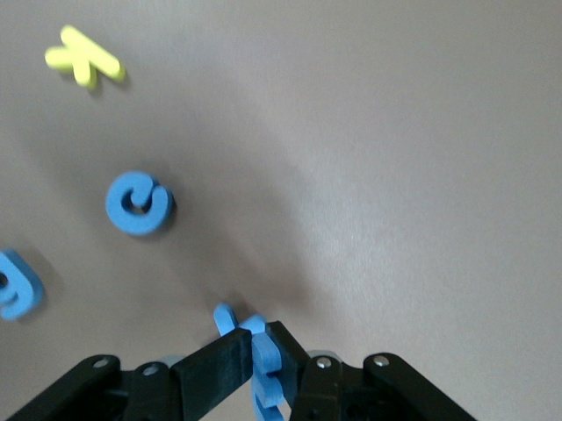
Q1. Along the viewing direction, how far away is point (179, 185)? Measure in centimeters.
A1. It's about 18.2 centimeters away.

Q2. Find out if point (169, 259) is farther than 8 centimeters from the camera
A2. yes

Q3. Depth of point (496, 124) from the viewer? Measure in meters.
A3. Approximately 0.187 meters.

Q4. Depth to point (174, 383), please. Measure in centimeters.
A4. It's about 10.3 centimeters away.

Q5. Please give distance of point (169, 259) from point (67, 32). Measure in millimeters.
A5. Around 126 millimeters, point to point.

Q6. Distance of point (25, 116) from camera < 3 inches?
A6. no

